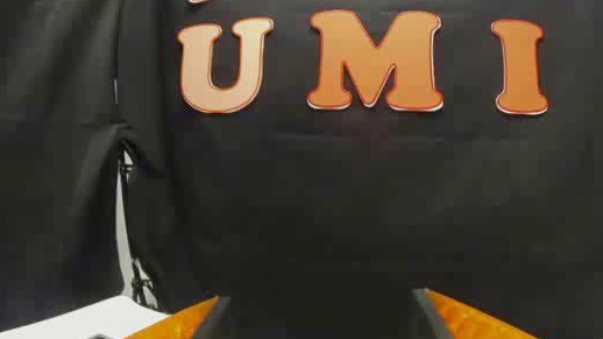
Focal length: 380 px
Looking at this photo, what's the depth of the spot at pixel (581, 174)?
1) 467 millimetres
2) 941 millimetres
2
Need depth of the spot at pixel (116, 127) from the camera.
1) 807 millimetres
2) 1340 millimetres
2
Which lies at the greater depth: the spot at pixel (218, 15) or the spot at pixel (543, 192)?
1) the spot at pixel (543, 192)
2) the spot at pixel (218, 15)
2
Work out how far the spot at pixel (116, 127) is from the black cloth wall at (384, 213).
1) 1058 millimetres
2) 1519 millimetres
1
